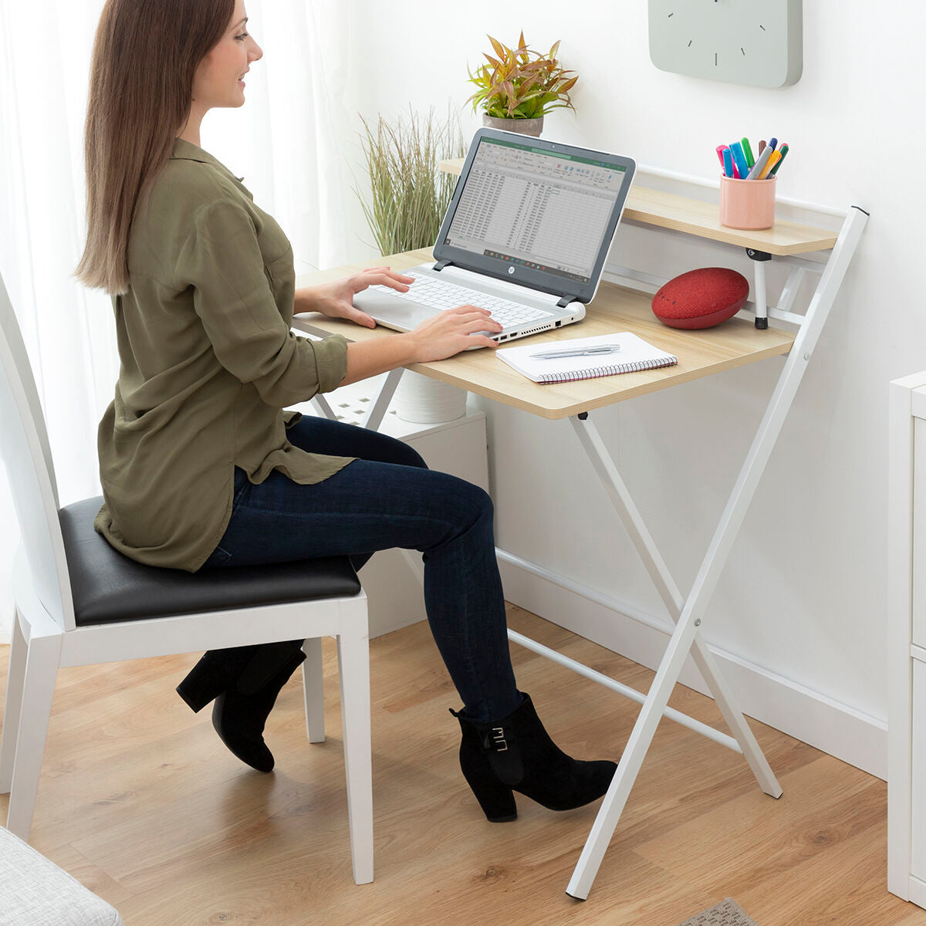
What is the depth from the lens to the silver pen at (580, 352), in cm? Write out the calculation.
Edge pixels: (529, 356), (620, 347)
True size across the line of sight ≈ 13.9 cm
Size in pixels = √((620 - 529)² + (356 - 347)²) = 91 px
Focal length ≈ 2470 px
Depth = focal length · true size / size in pixels = 2470 · 13.9 / 91 = 377.3 cm
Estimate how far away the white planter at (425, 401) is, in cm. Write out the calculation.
Edge pixels: (395, 390), (465, 414)
True size across the line of sight ≈ 13.8 cm
Size in pixels = √((465 - 395)² + (414 - 390)²) = 74 px
Depth = focal length · true size / size in pixels = 2470 · 13.8 / 74 = 460.6 cm
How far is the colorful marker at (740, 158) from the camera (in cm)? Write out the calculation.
Edge pixels: (735, 142), (745, 179)
True size across the line of sight ≈ 5.9 cm
Size in pixels = √((745 - 735)² + (179 - 142)²) = 38 px
Depth = focal length · true size / size in pixels = 2470 · 5.9 / 38 = 383.5 cm
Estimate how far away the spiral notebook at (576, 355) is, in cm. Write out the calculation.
Edge pixels: (496, 351), (677, 363)
True size across the line of sight ≈ 27.4 cm
Size in pixels = √((677 - 496)² + (363 - 351)²) = 181 px
Depth = focal length · true size / size in pixels = 2470 · 27.4 / 181 = 373.9 cm
